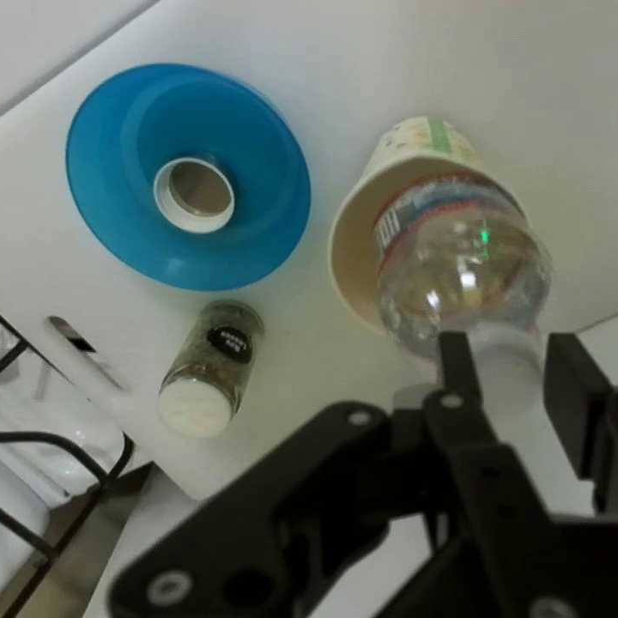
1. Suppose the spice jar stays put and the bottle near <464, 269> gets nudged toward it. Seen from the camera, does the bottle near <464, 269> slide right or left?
left
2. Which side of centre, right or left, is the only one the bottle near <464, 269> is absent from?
left
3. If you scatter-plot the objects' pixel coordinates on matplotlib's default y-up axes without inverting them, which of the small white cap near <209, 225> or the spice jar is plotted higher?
the spice jar
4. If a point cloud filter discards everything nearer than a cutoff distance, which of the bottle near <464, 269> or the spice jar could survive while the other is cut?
the spice jar
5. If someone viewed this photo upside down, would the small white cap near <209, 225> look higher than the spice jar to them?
no
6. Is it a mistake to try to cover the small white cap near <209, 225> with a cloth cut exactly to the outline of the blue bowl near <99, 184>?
no
